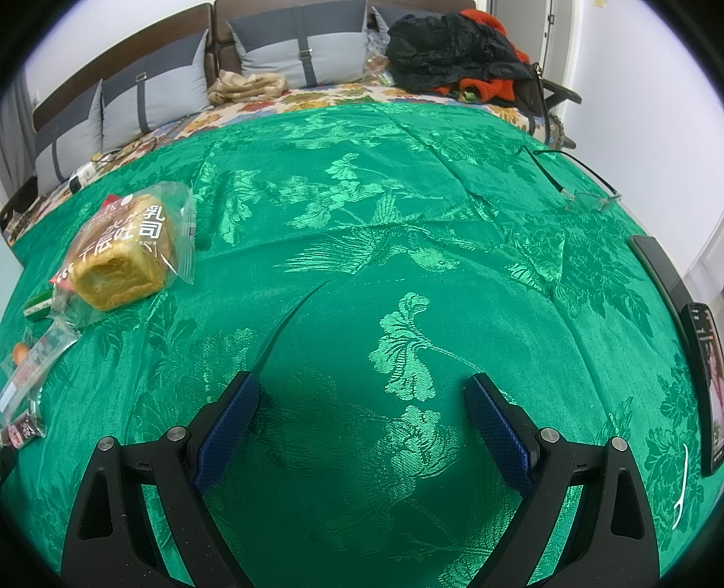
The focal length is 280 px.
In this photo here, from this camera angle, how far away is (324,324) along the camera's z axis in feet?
0.444

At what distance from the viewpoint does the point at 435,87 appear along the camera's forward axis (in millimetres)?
744

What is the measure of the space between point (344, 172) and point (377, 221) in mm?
79

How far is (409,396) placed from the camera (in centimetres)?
11.4

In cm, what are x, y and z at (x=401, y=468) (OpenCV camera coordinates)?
(1.7, 6.7, 9.6)

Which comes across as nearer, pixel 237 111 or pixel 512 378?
pixel 512 378

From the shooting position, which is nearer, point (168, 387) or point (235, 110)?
point (168, 387)

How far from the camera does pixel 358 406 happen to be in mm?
112

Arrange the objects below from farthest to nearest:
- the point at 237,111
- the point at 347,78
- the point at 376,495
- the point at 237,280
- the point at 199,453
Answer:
the point at 347,78 > the point at 237,111 > the point at 237,280 > the point at 376,495 > the point at 199,453

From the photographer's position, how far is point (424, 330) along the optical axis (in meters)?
0.132

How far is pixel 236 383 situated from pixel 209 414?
0.022m

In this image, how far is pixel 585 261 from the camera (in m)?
0.163

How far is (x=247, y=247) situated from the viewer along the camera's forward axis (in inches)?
6.66

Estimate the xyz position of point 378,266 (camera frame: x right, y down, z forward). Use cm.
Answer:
(1.1, -1.9, 15.8)

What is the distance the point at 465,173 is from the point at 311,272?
18.1 cm

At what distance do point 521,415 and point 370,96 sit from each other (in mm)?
947

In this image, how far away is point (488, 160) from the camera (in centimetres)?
25.6
